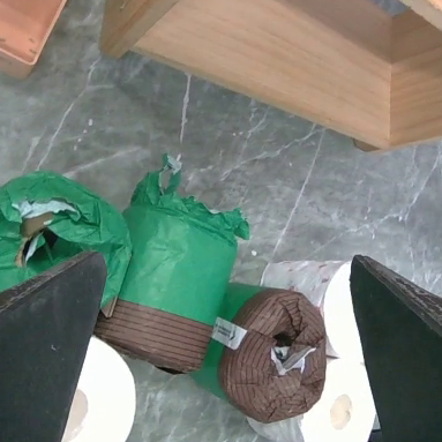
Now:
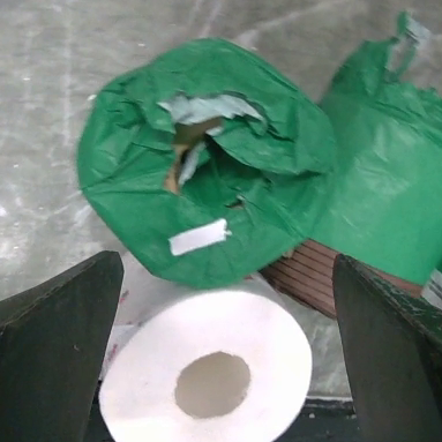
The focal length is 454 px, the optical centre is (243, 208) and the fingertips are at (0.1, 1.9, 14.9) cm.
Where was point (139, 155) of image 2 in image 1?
out of view
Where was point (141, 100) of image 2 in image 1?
[0, 204]
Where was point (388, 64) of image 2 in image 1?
[159, 183]
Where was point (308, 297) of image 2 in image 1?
[127, 342]
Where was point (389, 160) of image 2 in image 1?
[168, 241]
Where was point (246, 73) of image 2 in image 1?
[66, 189]
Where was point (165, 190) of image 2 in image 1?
[15, 266]
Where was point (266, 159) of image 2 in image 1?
[81, 236]
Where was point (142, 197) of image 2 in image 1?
out of view
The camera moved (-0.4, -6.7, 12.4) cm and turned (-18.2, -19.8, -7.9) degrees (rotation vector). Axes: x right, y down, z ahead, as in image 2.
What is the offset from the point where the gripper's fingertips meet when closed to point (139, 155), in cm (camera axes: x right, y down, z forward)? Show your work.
Same point in image 1: out of view, so can't triangulate
Depth by eye ≈ 18.6 cm
Right of the camera = (x - centre x) × depth / focal length = (139 - 243) × 18.6 / 454 = -4.3 cm
Down from the camera = (y - centre y) × depth / focal length = (155 - 208) × 18.6 / 454 = -2.2 cm
Offset = (right, down, depth) - fingertips = (-4.3, -2.2, 18.6) - (0.1, 1.9, 14.9) = (-4.4, -4.1, 3.7) cm
Between the fingers? no
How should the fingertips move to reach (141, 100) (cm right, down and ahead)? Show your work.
Same point in image 1: (0, 204)
Lens distortion: small
Corrected for the turn = (0, 204) rotated by (18.2, 19.8, 7.9) degrees = (181, 40)
Parallax in y = 40 - 100 = -60 px
Pixels from centre = 40 - 208 = -168 px
Depth = (focal length × move down - pixels from centre × move ahead) / parallax = (454 × (-6.7) - (-168) × 12.4) / (-60) = (-3041.8 - (-2083.2)) / (-60) = -958.6 / (-60) = 16.0 cm
Right of the camera = (x - centre x) × depth / focal length = (141 - 243) × 16.0 / 454 = -3.6 cm
Down from the camera = (y - centre y) × depth / focal length = (100 - 208) × 16.0 / 454 = -3.8 cm
Offset = (right, down, depth) - fingertips = (-3.6, -3.8, 16.0) - (0.1, 1.9, 14.9) = (-3.7, -5.7, 1.1) cm
Between the fingers? no
